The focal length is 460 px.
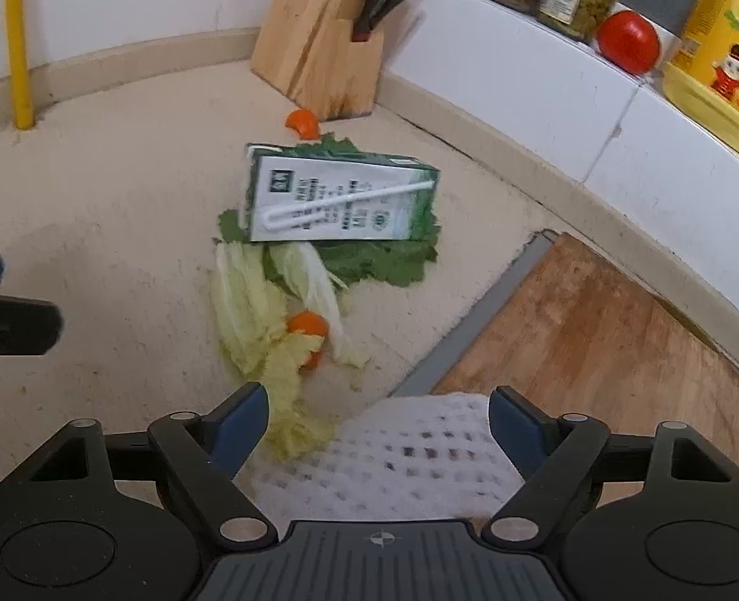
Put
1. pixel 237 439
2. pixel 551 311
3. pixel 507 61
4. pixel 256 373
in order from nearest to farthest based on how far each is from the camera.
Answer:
pixel 237 439, pixel 256 373, pixel 551 311, pixel 507 61

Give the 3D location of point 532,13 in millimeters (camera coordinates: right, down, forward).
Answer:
(185, -328, 428)

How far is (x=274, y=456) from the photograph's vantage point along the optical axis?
0.193 m

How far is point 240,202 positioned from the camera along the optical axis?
13.04 inches

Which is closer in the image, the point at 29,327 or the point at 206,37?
the point at 29,327

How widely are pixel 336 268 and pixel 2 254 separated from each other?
23.2cm

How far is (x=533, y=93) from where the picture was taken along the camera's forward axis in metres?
0.425

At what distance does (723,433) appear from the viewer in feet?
0.879

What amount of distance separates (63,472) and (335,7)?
1.443 ft

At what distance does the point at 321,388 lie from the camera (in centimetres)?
24.4

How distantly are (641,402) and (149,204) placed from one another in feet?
1.223

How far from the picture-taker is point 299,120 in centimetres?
41.8

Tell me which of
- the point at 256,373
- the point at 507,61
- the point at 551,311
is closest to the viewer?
the point at 256,373

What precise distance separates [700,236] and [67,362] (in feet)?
1.750

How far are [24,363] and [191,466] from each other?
196 mm

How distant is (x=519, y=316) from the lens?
0.290 meters

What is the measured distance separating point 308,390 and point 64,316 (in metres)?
0.148

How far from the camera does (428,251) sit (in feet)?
1.080

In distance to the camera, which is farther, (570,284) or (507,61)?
(507,61)

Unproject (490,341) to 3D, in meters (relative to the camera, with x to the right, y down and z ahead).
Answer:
(0.072, 0.025, 0.269)

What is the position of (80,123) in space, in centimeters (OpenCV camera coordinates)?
(-27.5, -16.5, 34.9)

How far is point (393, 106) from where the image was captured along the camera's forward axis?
516 mm

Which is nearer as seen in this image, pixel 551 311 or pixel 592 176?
pixel 551 311
